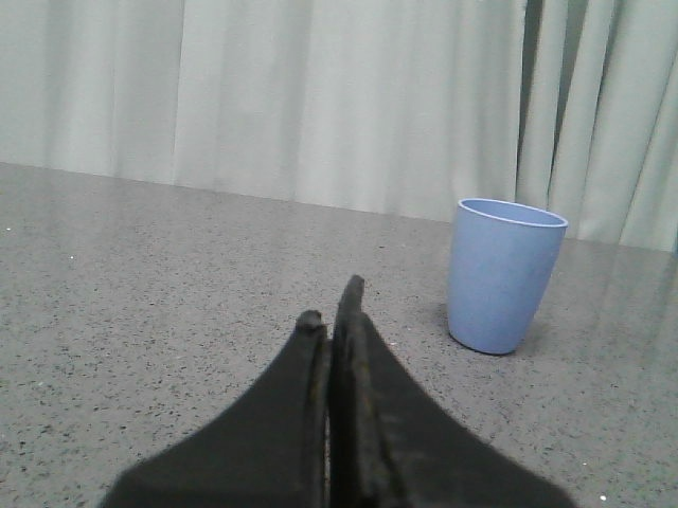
Is the spot at pixel 234,440 less than 5.3 centimetres away from where the picture was taken? No
100 centimetres: is the spot at pixel 636,133 farther than that from the camera? No
I want to know how far the spot at pixel 462,50 is from the camera. Measure in cm. ~73.9 centimetres
Depth of the spot at pixel 46,472 from the viewer (cm)? ~22.4 centimetres
How far is the spot at pixel 6,165 from me, looking through this camera (cm)? ~76.1 centimetres
how far away is the spot at pixel 36,84 from the camera in this shot
Measure in cm. ~73.9 centimetres
